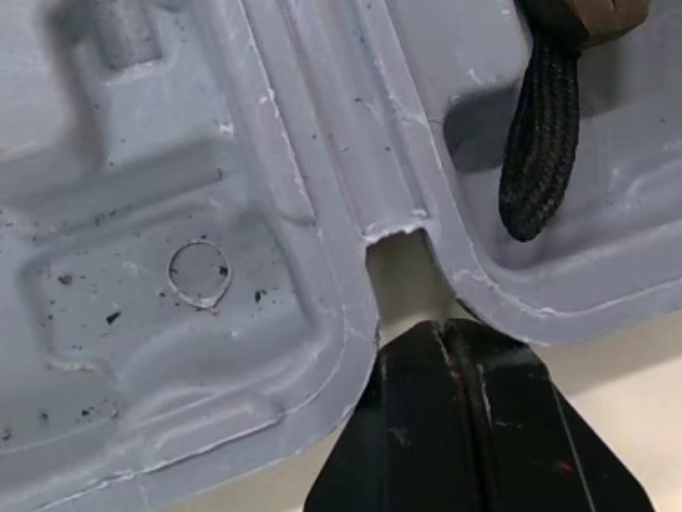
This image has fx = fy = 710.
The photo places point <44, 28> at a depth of 8.4 cm.
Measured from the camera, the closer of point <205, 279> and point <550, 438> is point <550, 438>.
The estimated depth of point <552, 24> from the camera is 8.8 cm.
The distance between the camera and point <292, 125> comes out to 8.0 cm.
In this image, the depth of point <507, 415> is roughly 7.4 cm.
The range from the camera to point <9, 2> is 8.4 cm.
